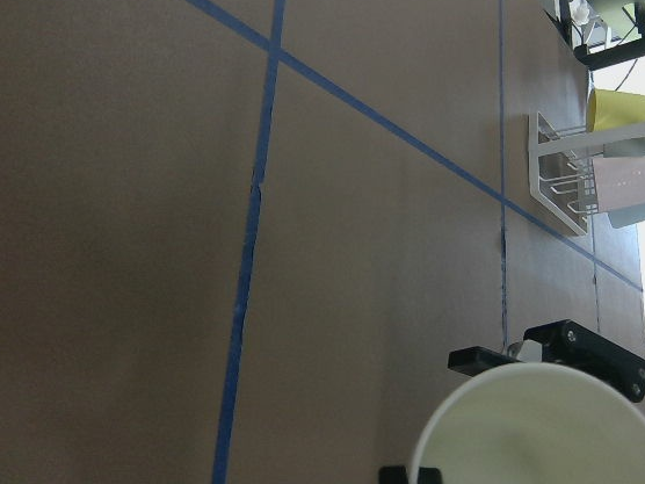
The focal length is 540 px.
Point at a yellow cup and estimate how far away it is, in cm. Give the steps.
Location: (611, 109)
Opposite edges: (622, 92), (622, 125)
Size in the image = 125 - 92 = 33 px
Actual size: about 4.7 cm
Depth = focal length * actual size / size in the image = 540 * 4.7 / 33 = 76.9 cm
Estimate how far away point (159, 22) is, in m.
0.31
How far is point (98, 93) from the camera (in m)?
0.28
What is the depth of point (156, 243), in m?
0.29
